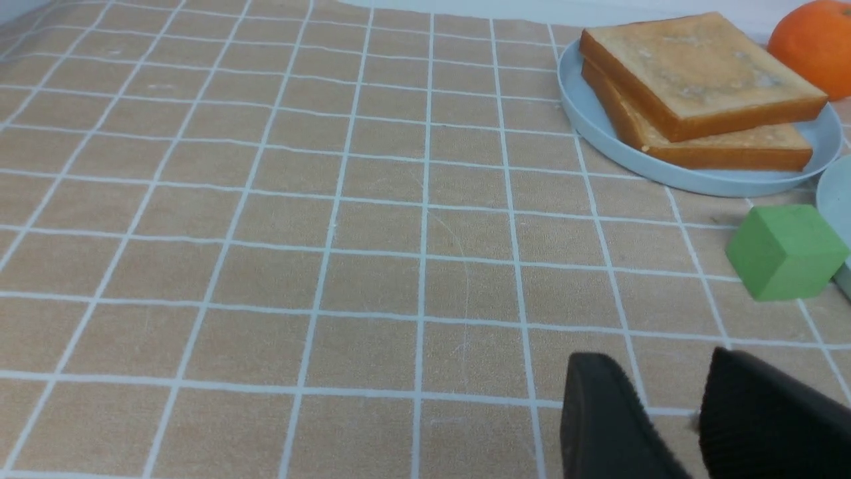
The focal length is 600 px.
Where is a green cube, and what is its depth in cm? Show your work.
Pixel: (787, 250)
Edges: (748, 213), (819, 293)
Apparent size = √((819 − 748)² + (293 − 213)²) = 107 px
Real size ≈ 5.3 cm
Distance from the camera = focal length × real size / apparent size = 600 × 5.3 / 107 = 29.7 cm
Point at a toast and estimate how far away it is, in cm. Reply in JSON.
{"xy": [707, 85], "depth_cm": 37.4}
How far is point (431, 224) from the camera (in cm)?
32.0
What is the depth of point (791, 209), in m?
0.301
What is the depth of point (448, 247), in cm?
30.9
